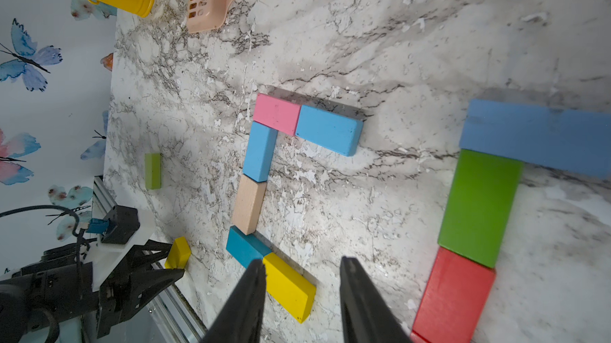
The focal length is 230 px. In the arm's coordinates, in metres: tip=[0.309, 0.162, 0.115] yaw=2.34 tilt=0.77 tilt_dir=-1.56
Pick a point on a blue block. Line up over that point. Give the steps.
Blue block: at (537, 137)
Going straight down, the gripper lands at: (379, 214)
Error right in the picture ≈ 0.089 m
Error up in the picture ≈ 0.054 m
Picture right, in the arm's axes = (cos(yaw), sin(yaw)) = (cos(2.34), sin(2.34)) = (-0.696, 0.718)
Picture up, in the arm's axes = (-sin(yaw), cos(yaw)) = (-0.718, -0.696)
Move = error right * picture right + error up * picture up = 0.089 * (-0.696, 0.718) + 0.054 * (-0.718, -0.696) = (-0.101, 0.026) m
Target = tip + move = (0.309, 0.162) + (-0.101, 0.026) = (0.208, 0.188) m
Length of the move = sqrt((-0.101)^2 + 0.026^2) = 0.104 m
Lined up before the move (within 0.02 m)? 0.104 >= 0.02, so no
